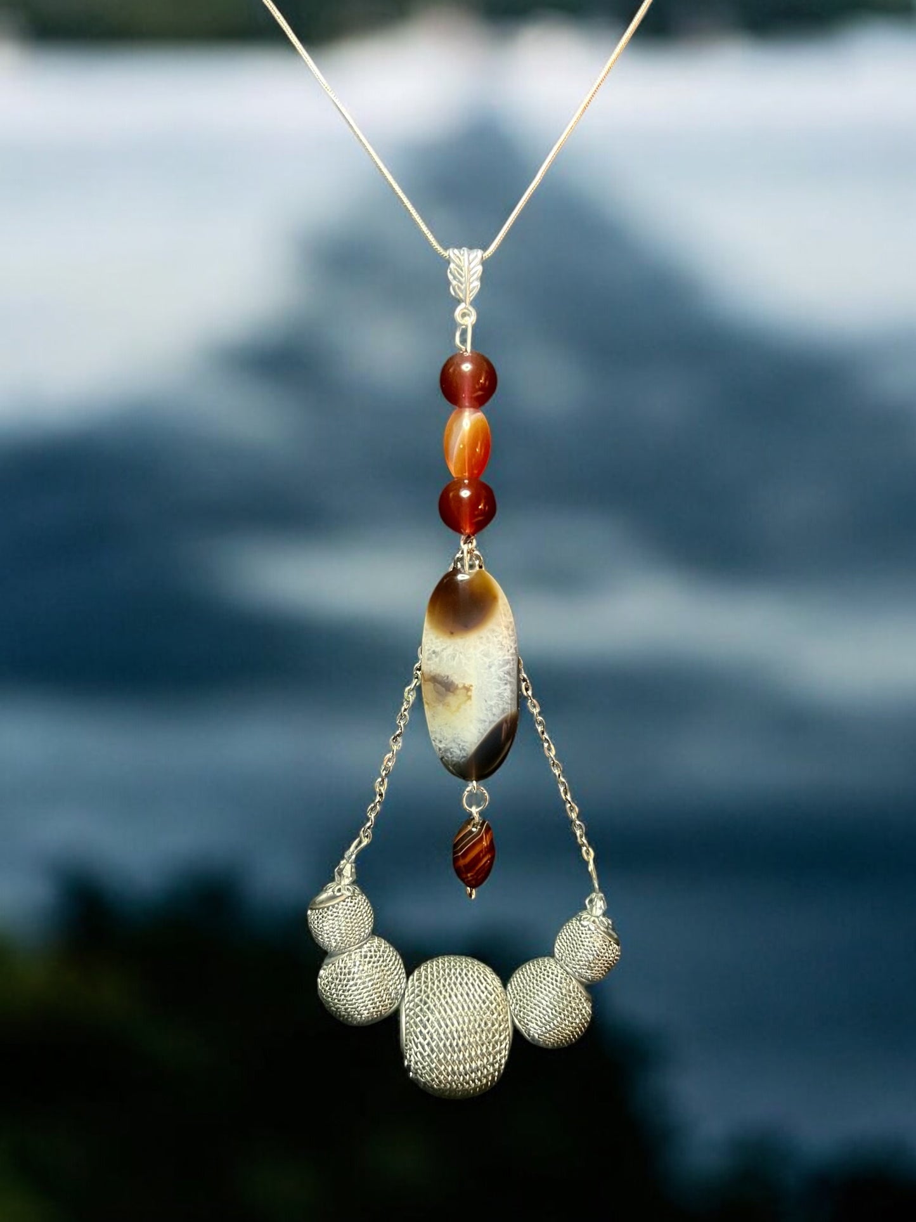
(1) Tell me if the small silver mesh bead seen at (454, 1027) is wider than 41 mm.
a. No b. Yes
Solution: a.
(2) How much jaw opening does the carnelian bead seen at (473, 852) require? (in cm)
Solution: 0.7 cm
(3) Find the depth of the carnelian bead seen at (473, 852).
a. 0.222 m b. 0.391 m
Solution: b.
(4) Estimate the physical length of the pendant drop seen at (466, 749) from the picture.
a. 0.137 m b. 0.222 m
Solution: a.
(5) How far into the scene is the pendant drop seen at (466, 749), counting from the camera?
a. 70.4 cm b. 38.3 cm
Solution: b.
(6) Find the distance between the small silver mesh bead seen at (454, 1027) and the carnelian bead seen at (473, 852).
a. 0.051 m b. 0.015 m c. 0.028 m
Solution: c.
